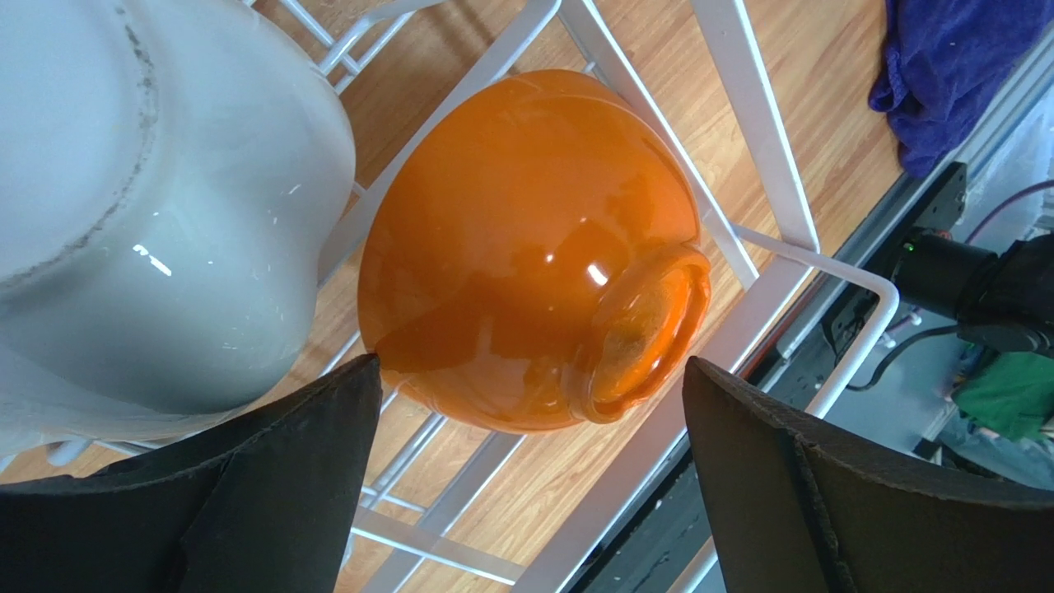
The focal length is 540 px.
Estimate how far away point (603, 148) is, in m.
0.128
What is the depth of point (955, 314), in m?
0.430
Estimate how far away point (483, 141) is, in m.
0.122
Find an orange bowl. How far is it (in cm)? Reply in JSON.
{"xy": [536, 270], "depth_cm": 12.1}
